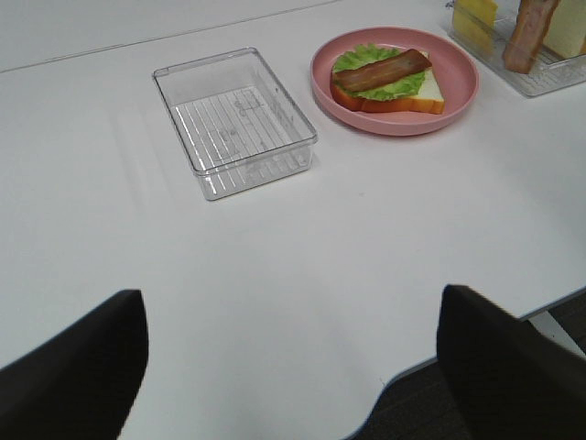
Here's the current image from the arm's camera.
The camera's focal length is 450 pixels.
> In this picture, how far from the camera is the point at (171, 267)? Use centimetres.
around 41.9 centimetres
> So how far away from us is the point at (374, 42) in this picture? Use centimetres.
around 64.1 centimetres
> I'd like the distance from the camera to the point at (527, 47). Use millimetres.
around 554 millimetres
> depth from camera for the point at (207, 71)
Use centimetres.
around 56.7 centimetres
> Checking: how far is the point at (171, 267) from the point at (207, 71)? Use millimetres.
around 267 millimetres
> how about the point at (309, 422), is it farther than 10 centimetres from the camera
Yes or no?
yes
